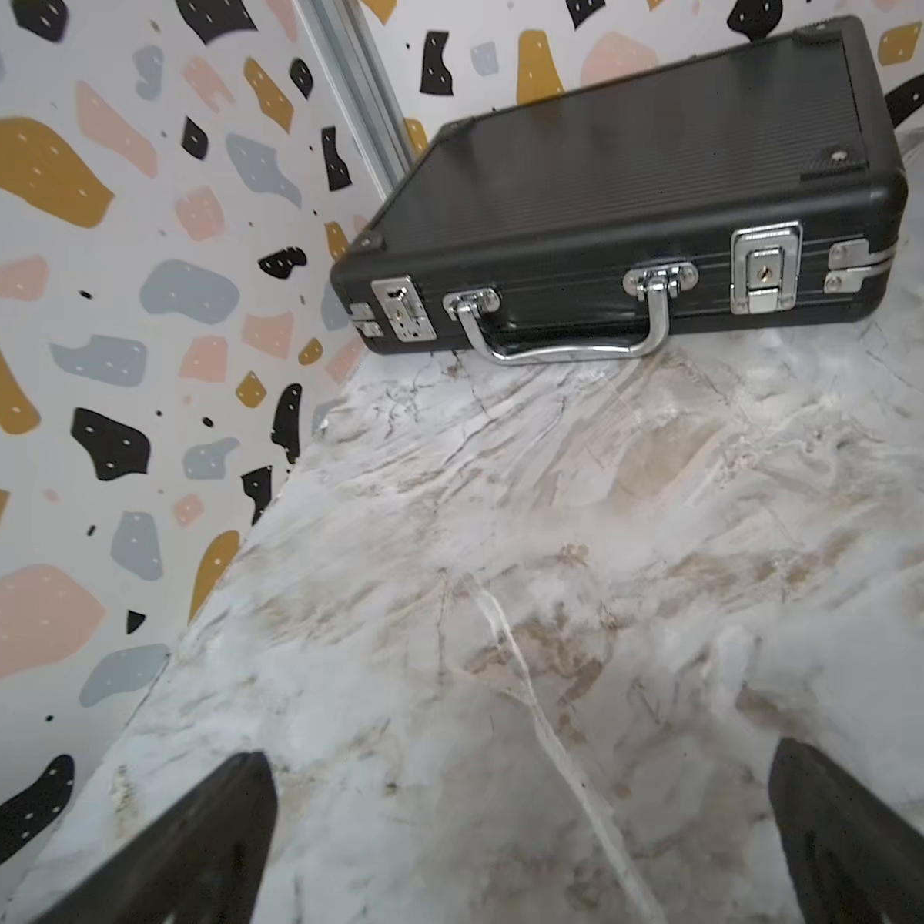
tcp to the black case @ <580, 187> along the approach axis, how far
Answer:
10.4 in
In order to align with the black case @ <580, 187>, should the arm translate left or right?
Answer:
Right
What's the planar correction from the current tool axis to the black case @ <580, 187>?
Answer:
Right: 1.3 in and up: 3.7 in
